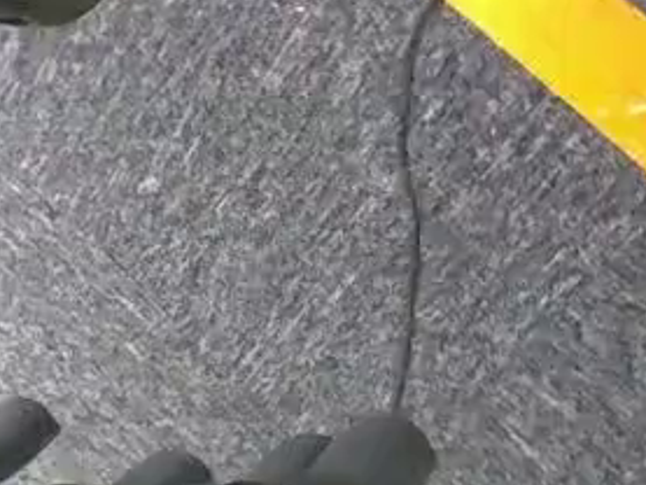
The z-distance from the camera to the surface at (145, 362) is 77.6cm.
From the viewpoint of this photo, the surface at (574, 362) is 63.7cm away.
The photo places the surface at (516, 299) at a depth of 64.3cm.
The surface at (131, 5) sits 70.6cm from the camera.
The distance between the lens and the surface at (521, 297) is 64.2cm.
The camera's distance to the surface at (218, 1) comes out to 67.9cm.
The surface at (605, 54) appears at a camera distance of 59.0cm.
